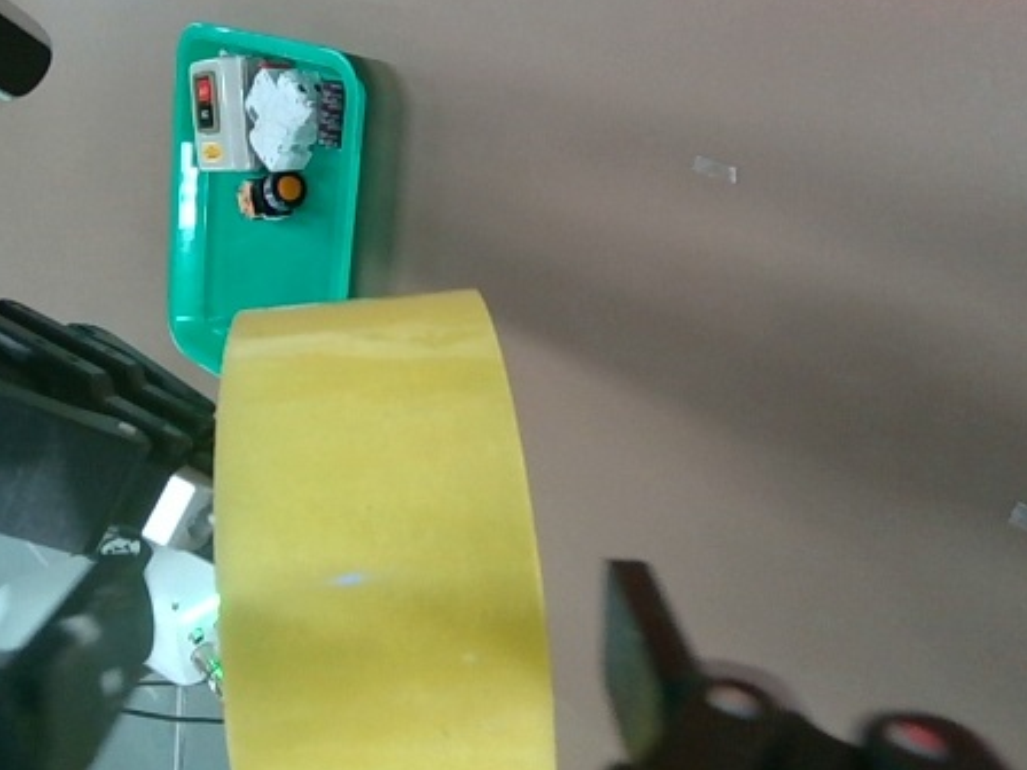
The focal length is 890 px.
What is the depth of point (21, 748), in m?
0.103
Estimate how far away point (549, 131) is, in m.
0.593
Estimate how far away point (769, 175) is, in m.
0.494
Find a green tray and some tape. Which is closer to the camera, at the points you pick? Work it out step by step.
Green tray: pixel (232, 262), depth ≈ 85.0 cm
Tape: pixel (383, 649), depth ≈ 12.9 cm
Compare the depths: 12.9 < 85.0
Answer: tape
